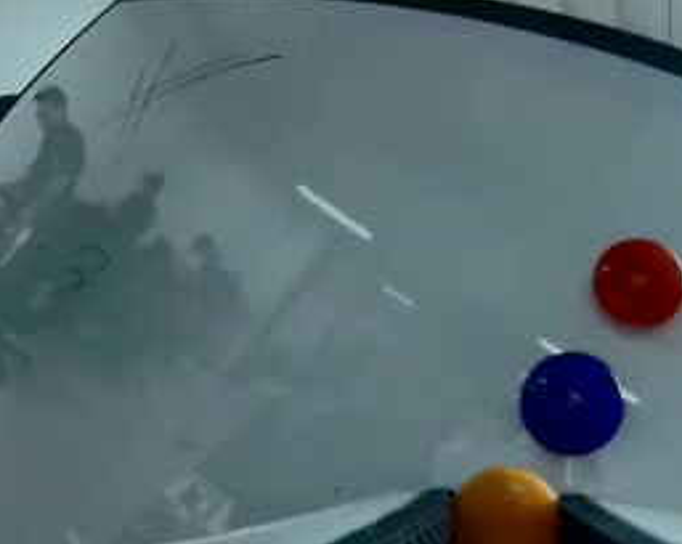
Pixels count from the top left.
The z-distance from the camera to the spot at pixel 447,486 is 94 millimetres.
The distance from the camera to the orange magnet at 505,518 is 86 millimetres.
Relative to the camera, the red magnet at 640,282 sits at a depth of 87 millimetres.
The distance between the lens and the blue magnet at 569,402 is 85 millimetres.
